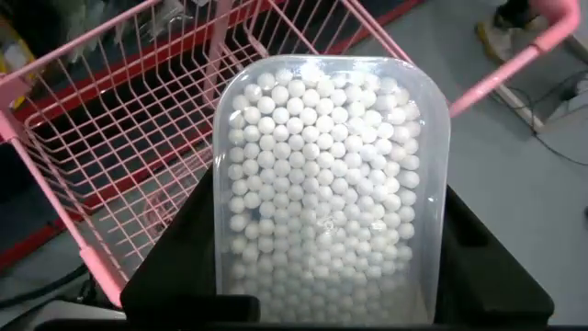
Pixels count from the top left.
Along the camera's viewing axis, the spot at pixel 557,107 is 4.8 feet out.
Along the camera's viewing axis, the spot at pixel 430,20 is 4.7 feet out.
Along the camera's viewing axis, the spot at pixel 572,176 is 4.5 feet out.
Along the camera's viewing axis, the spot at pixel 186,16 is 2.2 feet out.
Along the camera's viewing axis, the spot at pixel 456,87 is 4.6 feet out.
